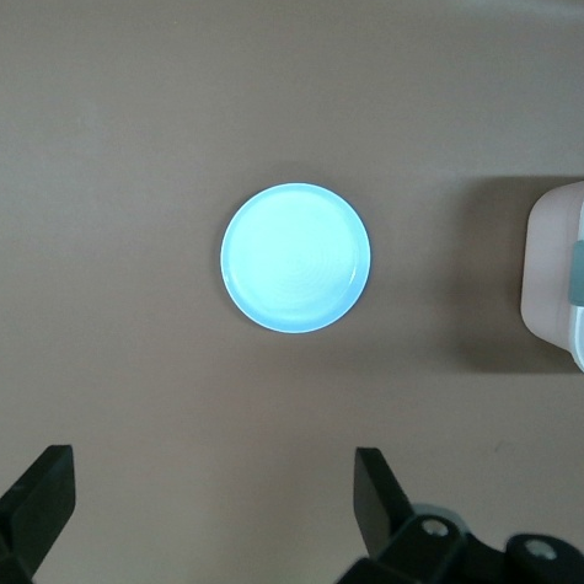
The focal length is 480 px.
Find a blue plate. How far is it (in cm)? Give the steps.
Position in the image: (295, 251)
Edges: (242, 311), (348, 205)
Size in the image = sqrt((348 - 242)**2 + (311 - 205)**2) = 150 px
True size ~ 18.6 cm
Distance from the camera = focal length * true size / size in the image = 480 * 18.6 / 150 = 59.5 cm
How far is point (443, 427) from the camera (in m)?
0.645
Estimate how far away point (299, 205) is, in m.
0.596
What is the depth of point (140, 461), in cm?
64.3
